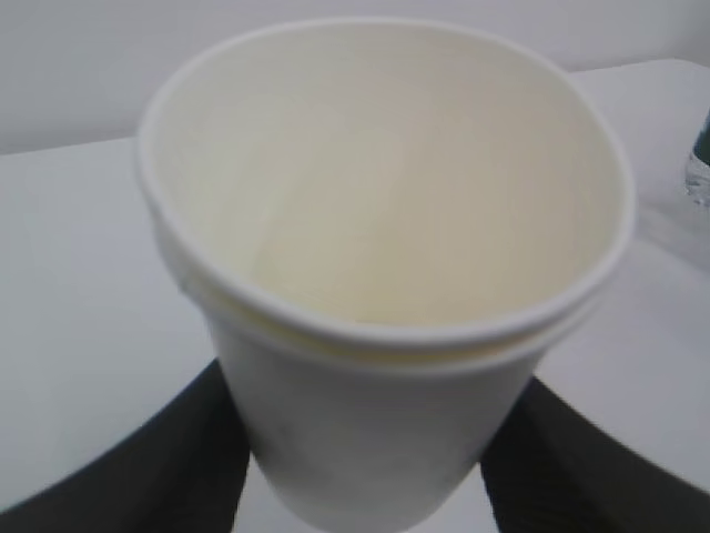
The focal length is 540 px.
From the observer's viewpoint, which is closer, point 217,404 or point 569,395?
point 217,404

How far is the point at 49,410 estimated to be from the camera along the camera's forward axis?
0.704ft

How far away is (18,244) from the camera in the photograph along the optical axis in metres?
0.29

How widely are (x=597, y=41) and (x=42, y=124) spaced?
0.56 m

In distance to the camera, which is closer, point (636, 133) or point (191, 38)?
point (191, 38)

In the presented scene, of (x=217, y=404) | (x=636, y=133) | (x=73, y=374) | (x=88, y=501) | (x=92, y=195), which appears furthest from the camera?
(x=636, y=133)

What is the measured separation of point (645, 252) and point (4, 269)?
1.199 ft

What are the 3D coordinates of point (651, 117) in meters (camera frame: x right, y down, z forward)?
(0.291, -0.129, 0.540)

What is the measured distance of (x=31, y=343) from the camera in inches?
9.42

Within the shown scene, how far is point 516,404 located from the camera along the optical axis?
9.4 centimetres

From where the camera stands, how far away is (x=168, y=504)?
7.2cm

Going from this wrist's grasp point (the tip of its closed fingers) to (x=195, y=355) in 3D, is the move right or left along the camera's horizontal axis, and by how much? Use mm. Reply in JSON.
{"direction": "left", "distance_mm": 73}

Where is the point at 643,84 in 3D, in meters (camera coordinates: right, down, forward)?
(0.325, -0.184, 0.620)

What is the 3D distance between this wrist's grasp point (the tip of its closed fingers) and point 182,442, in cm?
4.7

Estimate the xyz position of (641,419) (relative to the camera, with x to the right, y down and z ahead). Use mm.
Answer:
(125, 75, 241)

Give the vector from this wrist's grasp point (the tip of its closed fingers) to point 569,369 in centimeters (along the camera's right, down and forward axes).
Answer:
(9.9, 2.6, 14.0)

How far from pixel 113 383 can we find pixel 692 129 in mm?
543

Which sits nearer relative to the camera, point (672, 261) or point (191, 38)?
point (672, 261)

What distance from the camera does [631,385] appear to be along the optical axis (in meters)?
0.26

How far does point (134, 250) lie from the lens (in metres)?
0.30

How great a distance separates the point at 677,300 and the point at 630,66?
0.46m

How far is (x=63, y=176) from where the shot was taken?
349 mm

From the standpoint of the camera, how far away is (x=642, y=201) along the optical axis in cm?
40.2

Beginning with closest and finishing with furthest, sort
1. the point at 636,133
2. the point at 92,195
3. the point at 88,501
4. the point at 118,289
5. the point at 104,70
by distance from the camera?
1. the point at 88,501
2. the point at 118,289
3. the point at 92,195
4. the point at 104,70
5. the point at 636,133

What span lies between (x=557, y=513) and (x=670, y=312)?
271 millimetres

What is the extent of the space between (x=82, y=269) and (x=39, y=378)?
70mm

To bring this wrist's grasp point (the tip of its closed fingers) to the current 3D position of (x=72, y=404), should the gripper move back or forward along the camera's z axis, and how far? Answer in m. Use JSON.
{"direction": "forward", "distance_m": 0.097}
